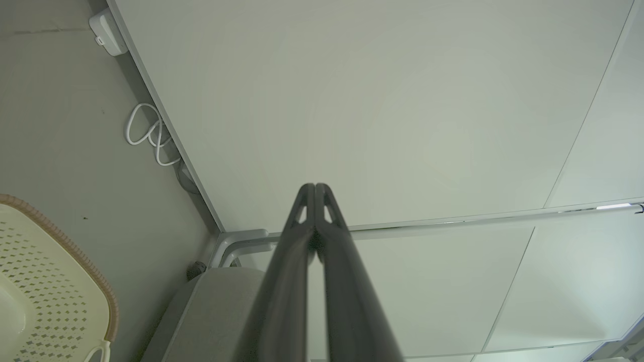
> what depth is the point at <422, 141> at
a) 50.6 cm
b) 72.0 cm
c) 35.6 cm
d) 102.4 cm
b
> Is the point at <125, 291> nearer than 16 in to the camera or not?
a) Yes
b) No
b
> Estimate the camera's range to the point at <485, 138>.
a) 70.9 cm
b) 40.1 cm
a
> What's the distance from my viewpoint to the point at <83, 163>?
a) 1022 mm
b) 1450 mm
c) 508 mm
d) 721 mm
c
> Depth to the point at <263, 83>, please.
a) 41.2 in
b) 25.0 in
b
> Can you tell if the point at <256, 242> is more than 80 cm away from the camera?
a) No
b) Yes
b
